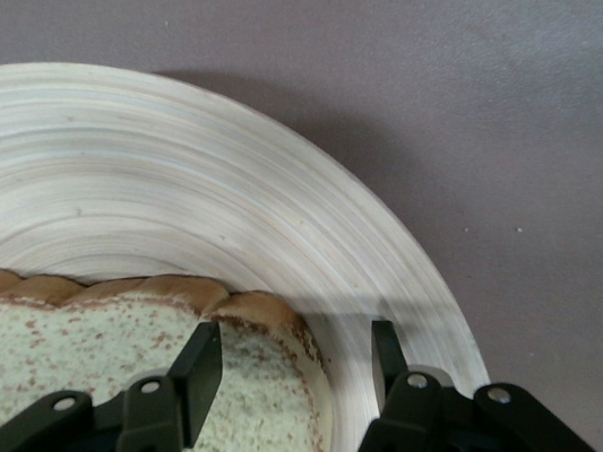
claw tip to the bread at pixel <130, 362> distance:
6.2 centimetres.
